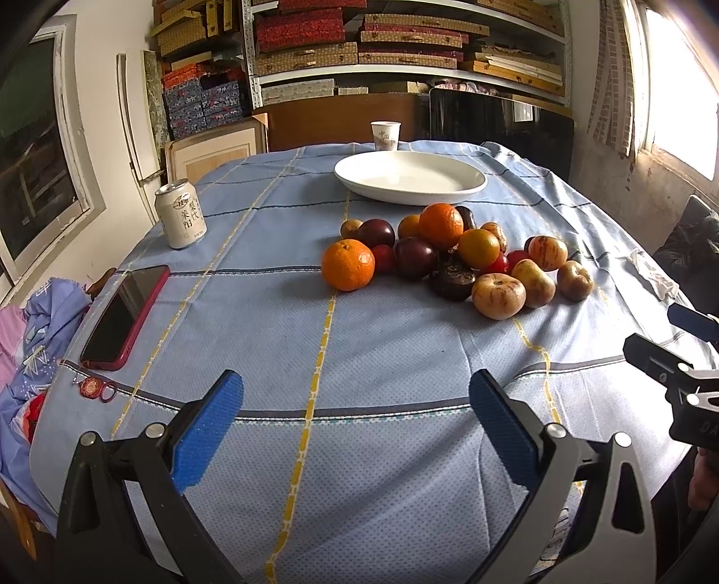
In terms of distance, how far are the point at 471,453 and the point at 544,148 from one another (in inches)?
71.02

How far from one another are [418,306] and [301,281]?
0.114m

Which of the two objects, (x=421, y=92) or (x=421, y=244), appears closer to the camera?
(x=421, y=244)

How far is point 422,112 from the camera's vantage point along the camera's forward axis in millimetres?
1210

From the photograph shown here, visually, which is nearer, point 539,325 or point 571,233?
point 539,325

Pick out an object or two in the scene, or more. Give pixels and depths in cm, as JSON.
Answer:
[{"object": "table", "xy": [315, 337], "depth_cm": 20.9}, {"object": "empty white plate", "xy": [410, 178], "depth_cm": 47.3}, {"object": "paper cup", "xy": [385, 135], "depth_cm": 58.5}, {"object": "red-cased phone", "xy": [124, 310], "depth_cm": 23.6}, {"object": "drink can", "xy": [181, 220], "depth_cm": 31.4}]

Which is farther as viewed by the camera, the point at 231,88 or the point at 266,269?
the point at 231,88

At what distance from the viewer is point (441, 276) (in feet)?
0.772

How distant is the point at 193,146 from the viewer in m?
1.195

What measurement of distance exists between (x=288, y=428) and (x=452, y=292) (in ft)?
0.558

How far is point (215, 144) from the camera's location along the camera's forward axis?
3.965 feet

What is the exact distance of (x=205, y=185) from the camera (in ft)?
1.739

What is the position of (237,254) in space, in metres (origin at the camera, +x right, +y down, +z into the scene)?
(-0.145, -0.052, 0.316)

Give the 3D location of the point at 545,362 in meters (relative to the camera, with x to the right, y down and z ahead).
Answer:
(0.126, 0.044, 0.148)

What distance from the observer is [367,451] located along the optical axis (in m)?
0.130

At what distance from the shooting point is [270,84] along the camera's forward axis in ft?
3.704

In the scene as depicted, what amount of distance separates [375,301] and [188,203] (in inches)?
11.31

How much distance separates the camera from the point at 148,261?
31.9 cm
